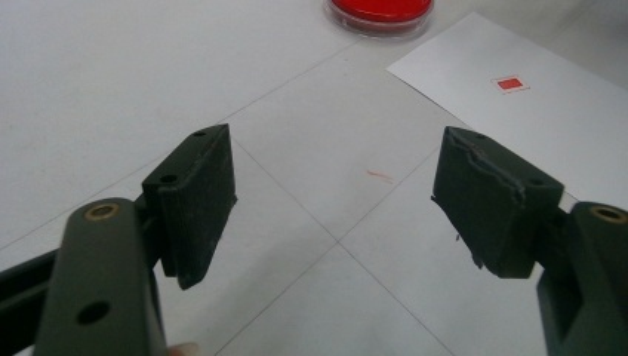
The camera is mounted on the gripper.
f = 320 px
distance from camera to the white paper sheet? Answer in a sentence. The depth is 7 inches.
